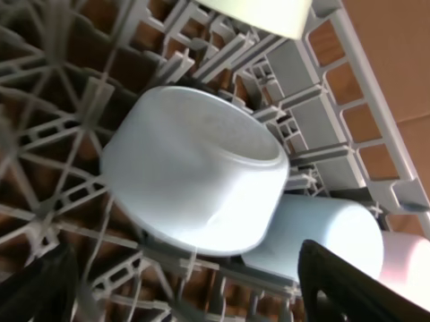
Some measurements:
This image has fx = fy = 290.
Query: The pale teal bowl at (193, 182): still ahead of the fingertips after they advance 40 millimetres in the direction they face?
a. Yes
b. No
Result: a. Yes
